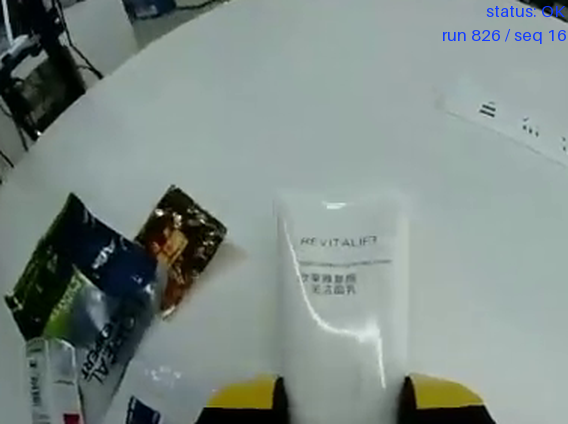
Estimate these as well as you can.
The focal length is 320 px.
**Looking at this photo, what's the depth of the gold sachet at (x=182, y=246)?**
around 18.2 centimeters

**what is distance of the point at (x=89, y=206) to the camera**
around 23.6 centimeters

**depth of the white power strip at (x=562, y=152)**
around 18.9 centimeters

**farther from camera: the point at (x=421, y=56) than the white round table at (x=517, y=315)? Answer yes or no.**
yes

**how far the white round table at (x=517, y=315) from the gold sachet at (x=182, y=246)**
around 19.4 centimeters

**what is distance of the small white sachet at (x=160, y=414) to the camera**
around 13.5 centimeters

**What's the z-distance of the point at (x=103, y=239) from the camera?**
around 20.4 centimeters

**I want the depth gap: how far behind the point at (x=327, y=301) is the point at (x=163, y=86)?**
around 20.5 centimeters

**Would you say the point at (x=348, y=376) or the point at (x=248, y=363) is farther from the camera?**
the point at (x=248, y=363)

